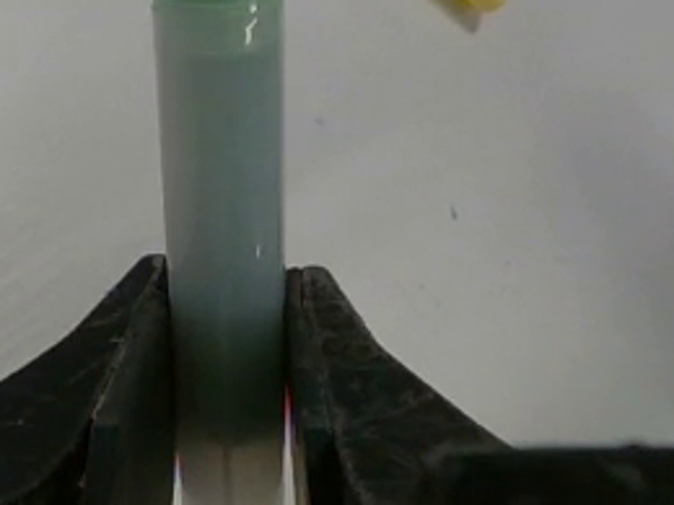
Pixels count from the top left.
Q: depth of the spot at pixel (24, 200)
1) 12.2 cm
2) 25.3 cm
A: 2) 25.3 cm
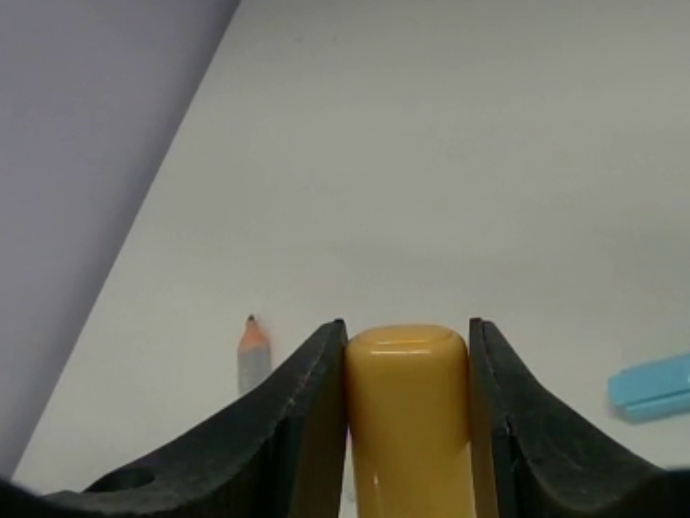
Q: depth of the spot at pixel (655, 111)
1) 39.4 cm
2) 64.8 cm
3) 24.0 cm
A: 1) 39.4 cm
